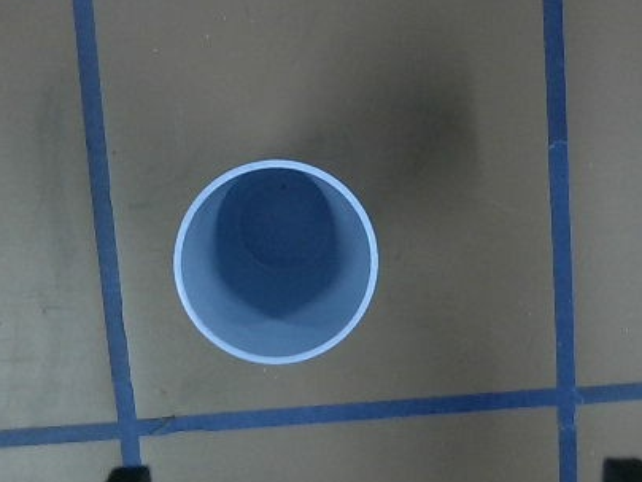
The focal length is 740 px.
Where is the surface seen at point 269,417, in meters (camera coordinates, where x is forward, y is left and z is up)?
(0.406, 0.028, -0.096)

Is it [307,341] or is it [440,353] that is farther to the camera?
[440,353]

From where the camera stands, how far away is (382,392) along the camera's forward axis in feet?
1.328

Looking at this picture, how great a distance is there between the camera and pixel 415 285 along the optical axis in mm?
395

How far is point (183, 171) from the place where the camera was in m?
0.382

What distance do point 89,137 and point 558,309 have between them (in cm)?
26.3

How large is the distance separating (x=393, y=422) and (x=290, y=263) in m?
0.105

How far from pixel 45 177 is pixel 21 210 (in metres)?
0.022

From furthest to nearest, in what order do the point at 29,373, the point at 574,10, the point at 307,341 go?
the point at 29,373
the point at 574,10
the point at 307,341

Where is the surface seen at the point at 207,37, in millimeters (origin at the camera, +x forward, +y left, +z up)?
(371, 58, 103)

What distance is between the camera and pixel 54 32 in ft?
1.211

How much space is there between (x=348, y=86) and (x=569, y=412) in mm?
214

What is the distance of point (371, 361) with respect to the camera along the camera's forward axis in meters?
0.402

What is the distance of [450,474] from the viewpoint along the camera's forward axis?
0.413 meters

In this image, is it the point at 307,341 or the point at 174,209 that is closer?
the point at 307,341

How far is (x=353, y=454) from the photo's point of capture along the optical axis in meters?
0.410

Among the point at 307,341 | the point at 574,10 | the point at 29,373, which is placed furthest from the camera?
the point at 29,373

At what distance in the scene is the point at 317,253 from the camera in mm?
388

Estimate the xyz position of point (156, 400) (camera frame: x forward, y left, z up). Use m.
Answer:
(0.403, 0.089, -0.086)

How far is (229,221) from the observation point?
0.380 meters

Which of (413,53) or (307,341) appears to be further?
(413,53)

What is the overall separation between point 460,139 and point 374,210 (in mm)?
58

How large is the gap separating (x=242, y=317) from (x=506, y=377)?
0.162 meters
